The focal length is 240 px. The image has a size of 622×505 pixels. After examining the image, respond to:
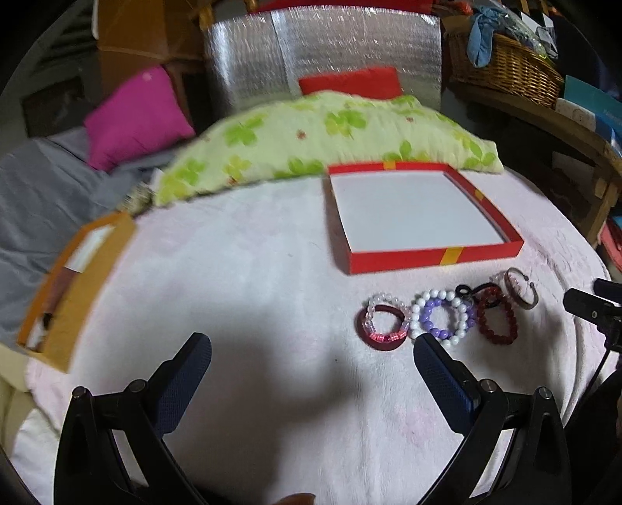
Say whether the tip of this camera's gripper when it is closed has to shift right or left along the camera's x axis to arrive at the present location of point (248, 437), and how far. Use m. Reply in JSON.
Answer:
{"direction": "left", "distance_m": 0.052}

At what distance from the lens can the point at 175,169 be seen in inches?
18.79

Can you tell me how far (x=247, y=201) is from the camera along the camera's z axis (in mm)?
433

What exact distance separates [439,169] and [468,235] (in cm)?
21.8

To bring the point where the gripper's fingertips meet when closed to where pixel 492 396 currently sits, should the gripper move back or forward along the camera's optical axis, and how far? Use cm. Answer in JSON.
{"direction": "back", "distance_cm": 7.7}

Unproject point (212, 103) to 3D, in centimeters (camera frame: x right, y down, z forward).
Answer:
(-44.0, -73.4, 81.9)

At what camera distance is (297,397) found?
0.181 m

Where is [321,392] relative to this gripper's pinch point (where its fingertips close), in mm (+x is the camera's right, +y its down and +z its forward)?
(10, 72, 53)

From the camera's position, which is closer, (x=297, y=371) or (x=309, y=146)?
(x=297, y=371)

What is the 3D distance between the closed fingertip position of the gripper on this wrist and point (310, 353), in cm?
9.1

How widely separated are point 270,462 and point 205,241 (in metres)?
0.318

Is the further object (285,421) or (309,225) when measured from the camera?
(309,225)

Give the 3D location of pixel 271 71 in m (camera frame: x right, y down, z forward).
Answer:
(-0.163, -0.822, 0.747)

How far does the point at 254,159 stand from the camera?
0.447m

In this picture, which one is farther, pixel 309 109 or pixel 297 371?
pixel 309 109

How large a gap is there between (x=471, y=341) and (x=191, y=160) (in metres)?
0.622

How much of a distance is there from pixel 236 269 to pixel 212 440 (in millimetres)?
206

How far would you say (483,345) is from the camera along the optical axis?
0.184 meters

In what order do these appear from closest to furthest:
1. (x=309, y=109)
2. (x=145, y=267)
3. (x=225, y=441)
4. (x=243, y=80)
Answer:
1. (x=225, y=441)
2. (x=145, y=267)
3. (x=309, y=109)
4. (x=243, y=80)

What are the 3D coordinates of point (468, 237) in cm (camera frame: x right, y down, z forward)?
(22.6, -4.1, 28.6)

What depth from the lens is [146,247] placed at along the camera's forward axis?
0.371 metres

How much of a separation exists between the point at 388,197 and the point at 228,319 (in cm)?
30.6

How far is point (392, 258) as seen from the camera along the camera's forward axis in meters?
0.252

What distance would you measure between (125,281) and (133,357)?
164 millimetres

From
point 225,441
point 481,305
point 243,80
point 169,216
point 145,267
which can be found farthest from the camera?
point 243,80

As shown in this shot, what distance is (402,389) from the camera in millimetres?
175

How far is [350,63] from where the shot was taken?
0.710m
